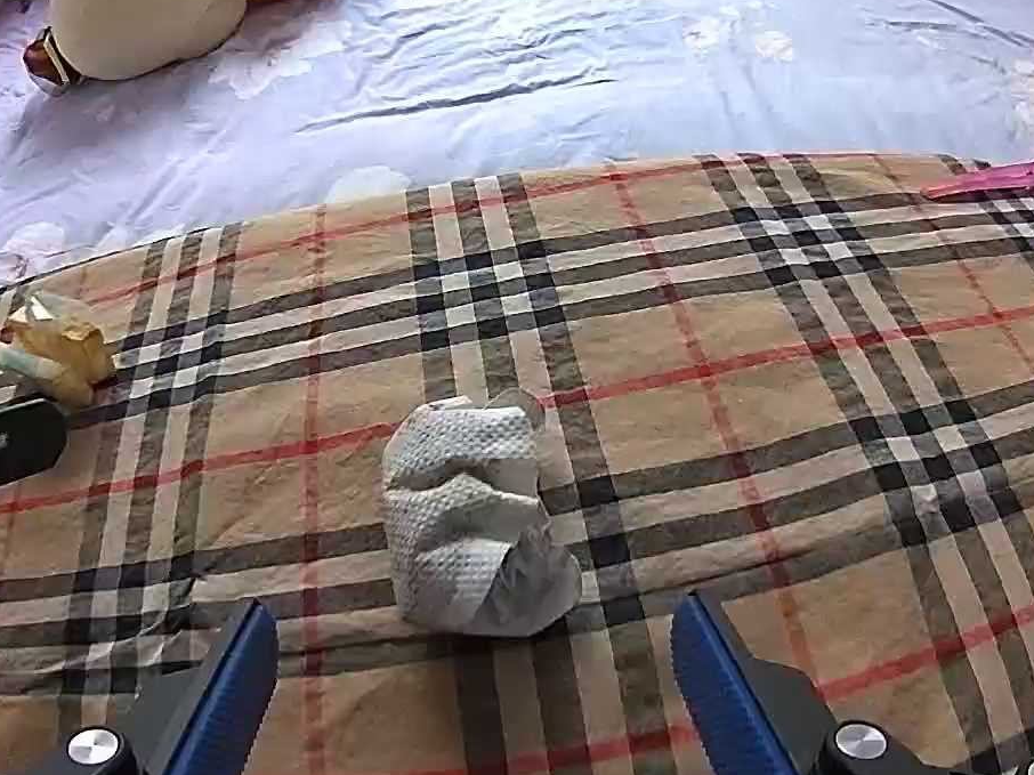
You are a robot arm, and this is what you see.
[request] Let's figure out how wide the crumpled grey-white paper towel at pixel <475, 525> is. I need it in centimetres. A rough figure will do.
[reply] 3 centimetres
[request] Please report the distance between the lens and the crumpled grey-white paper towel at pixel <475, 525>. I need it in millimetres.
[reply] 133 millimetres
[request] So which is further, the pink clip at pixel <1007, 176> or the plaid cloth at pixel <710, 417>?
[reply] the pink clip
